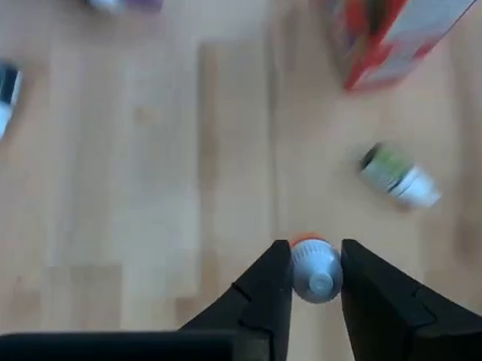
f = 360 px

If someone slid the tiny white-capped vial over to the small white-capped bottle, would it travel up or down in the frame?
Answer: down
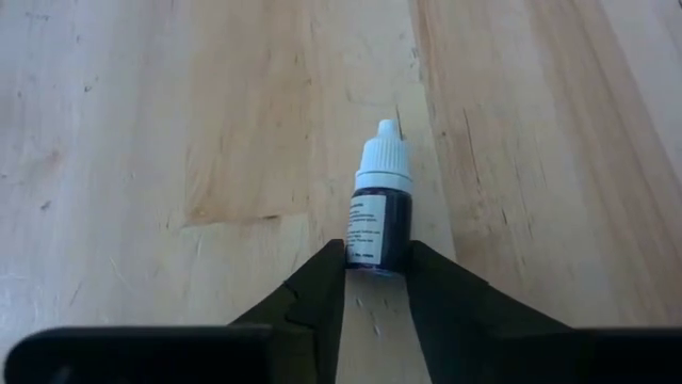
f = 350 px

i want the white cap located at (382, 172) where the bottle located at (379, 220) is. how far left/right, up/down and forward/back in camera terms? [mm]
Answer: left 1 mm, then down 13 mm, then back 4 mm
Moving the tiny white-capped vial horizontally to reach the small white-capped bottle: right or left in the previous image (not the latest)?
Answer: left
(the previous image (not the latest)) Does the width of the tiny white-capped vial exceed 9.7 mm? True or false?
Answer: true
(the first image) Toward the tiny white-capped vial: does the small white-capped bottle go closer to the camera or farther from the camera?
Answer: farther
